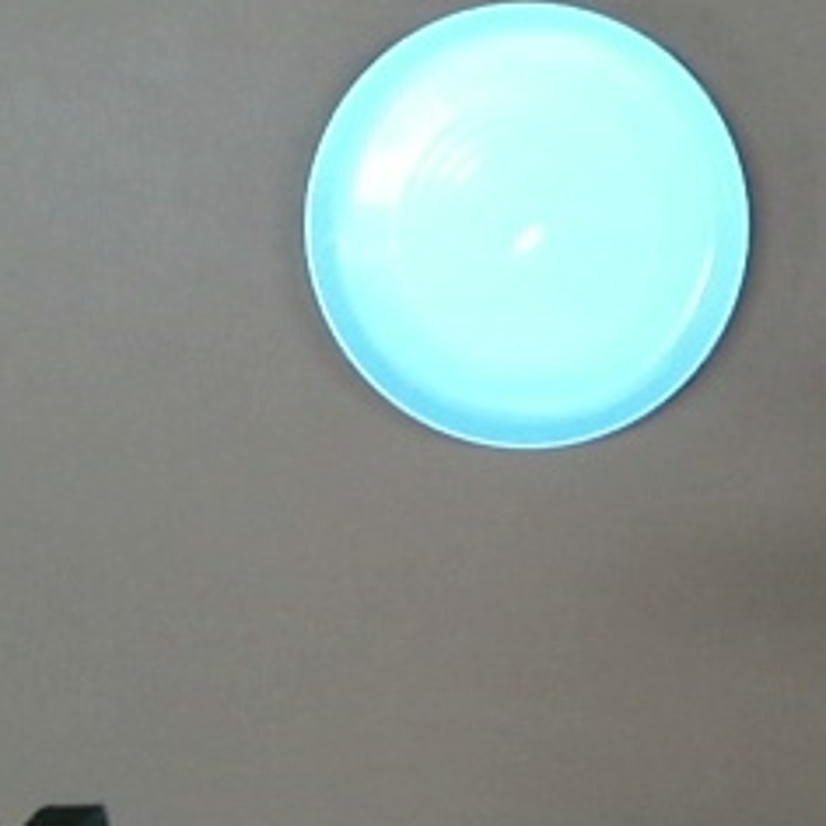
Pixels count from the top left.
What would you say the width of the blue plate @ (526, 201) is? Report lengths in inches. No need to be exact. about 7 inches
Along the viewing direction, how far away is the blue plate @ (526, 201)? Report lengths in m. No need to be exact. about 0.58 metres
